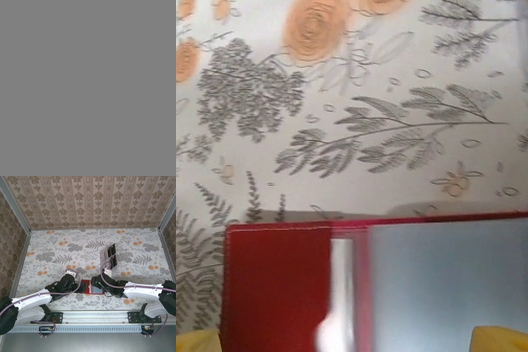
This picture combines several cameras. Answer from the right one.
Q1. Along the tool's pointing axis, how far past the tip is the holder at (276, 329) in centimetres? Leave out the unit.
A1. 6.9

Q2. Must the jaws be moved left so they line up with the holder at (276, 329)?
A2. yes

